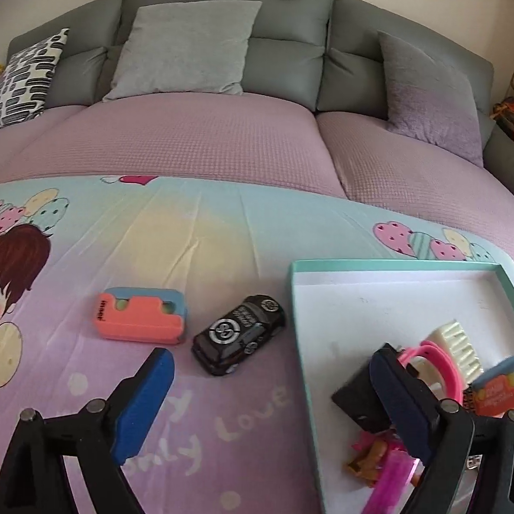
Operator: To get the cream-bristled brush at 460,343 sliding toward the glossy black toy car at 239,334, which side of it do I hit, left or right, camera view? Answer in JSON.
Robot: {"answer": "right"}
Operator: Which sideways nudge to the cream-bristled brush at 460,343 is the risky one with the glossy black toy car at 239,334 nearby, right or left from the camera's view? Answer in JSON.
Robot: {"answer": "left"}
